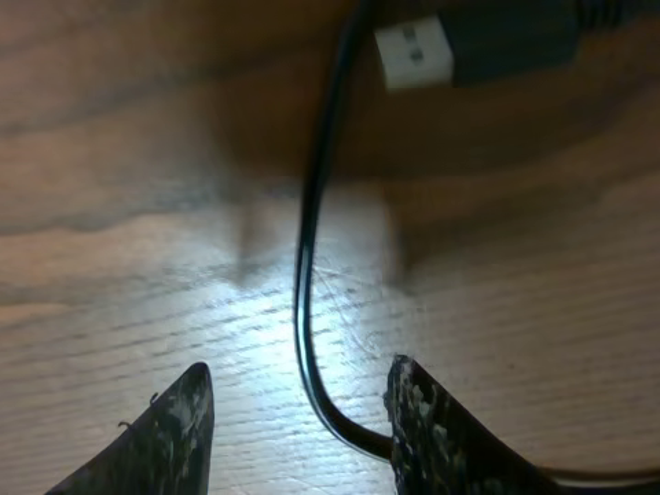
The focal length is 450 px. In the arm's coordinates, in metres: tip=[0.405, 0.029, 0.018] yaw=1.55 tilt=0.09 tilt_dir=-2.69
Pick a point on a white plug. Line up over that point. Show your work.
White plug: pixel (411, 41)
Spot straight below the gripper: (294, 338)
Gap right in the picture ≈ 0.023 m
Gap up in the picture ≈ 0.074 m
Picture right, in the arm's axes = (cos(yaw), sin(yaw)) = (cos(1.55), sin(1.55)) = (0.021, 1.000)
Picture up, in the arm's axes = (-sin(yaw), cos(yaw)) = (-1.000, 0.021)
Move = gap right · picture right + gap up · picture up = 0.023 · (0.021, 1.000) + 0.074 · (-1.000, 0.021) = (-0.074, 0.025) m
Target = tip + move = (0.405, 0.029) + (-0.074, 0.025) = (0.331, 0.054) m
Length of the move = √((-0.074)² + 0.025²) = 0.078 m
Lined up to begin with (within 0.02 m)? 0.078 ≥ 0.02, so no
